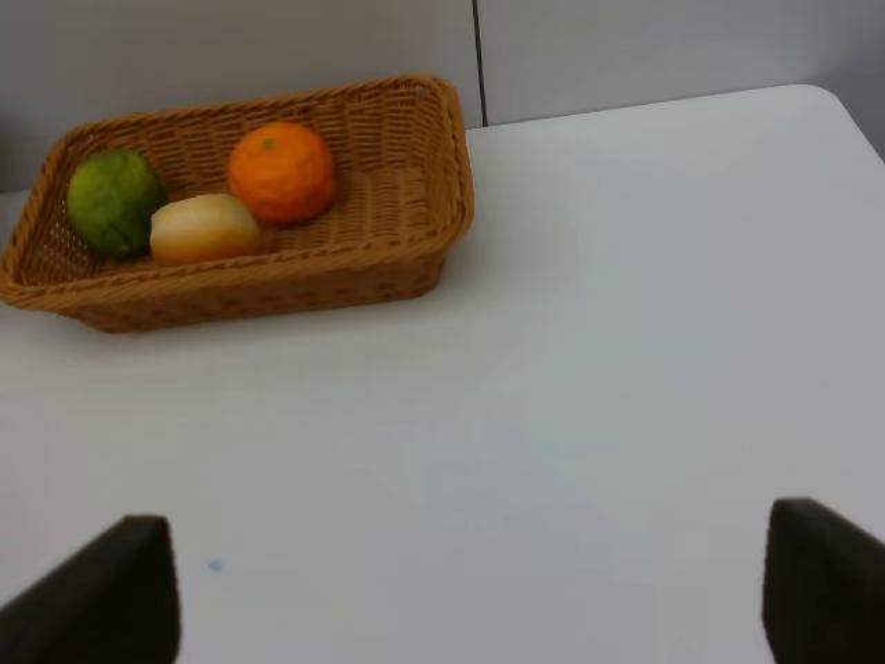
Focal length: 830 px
What horizontal direction, left or right, takes the tan basket at [394, 137] to the lime in this picture?
Answer:
left
Does the orange at [281, 173] measure under 0.046 metres across? Write 1 for yes and 0 for no.
Answer:
0
Across the image, toward the lime, which way does the orange at [281, 173] need to go? Left or right?
Answer:
left
